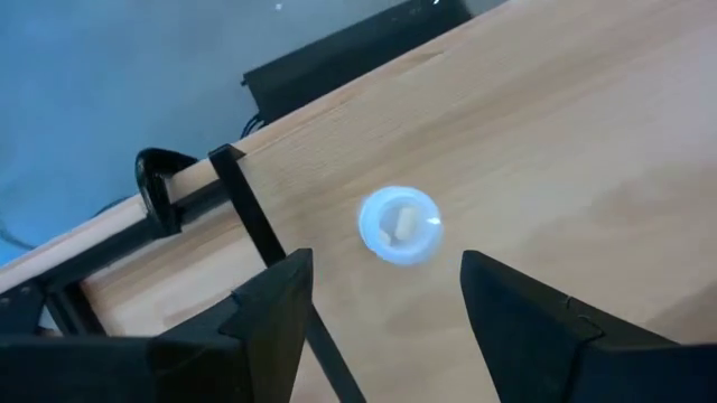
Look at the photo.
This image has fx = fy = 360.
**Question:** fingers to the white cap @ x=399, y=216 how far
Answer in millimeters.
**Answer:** ~99 mm

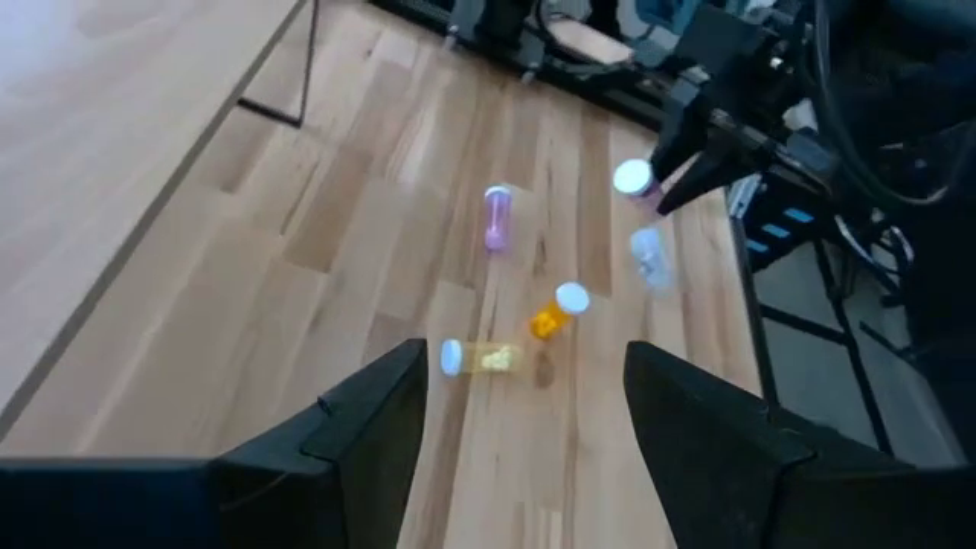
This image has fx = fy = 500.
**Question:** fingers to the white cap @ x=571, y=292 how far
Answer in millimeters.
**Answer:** ~304 mm

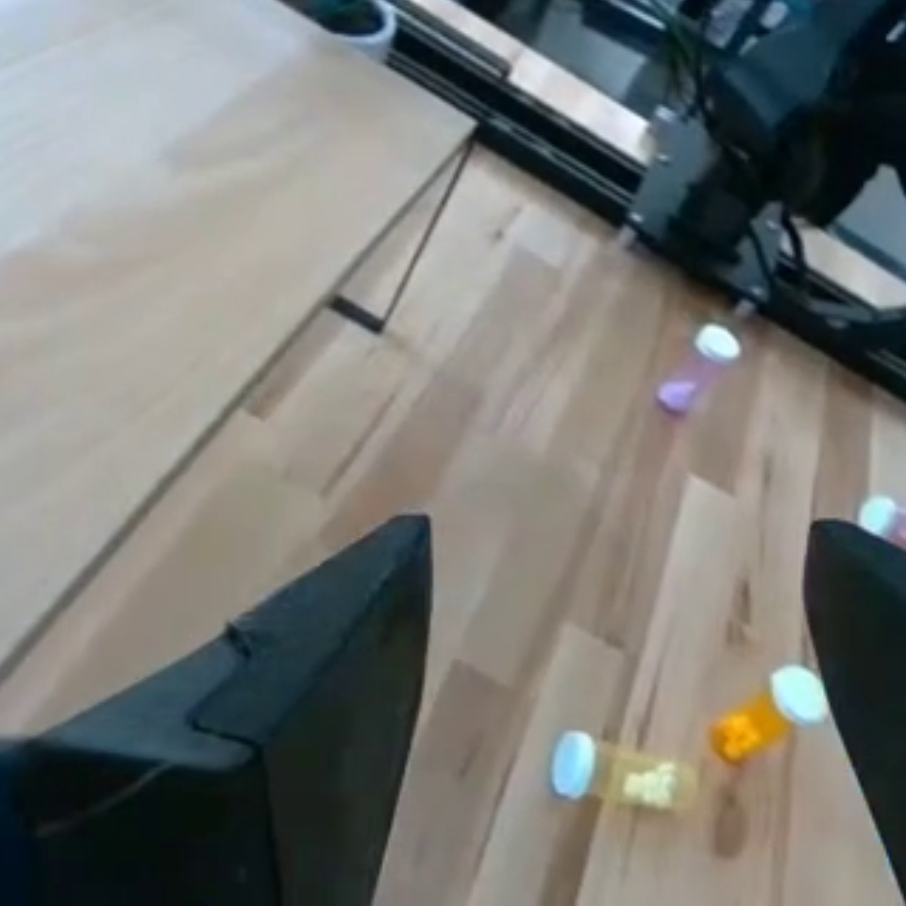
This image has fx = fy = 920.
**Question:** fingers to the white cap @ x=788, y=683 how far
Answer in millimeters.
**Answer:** ~345 mm

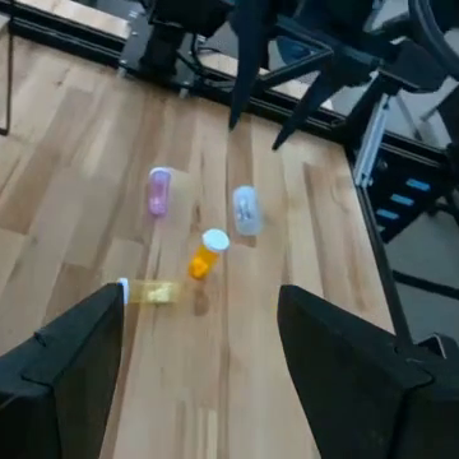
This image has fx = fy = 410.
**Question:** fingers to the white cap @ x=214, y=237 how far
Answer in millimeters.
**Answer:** ~324 mm

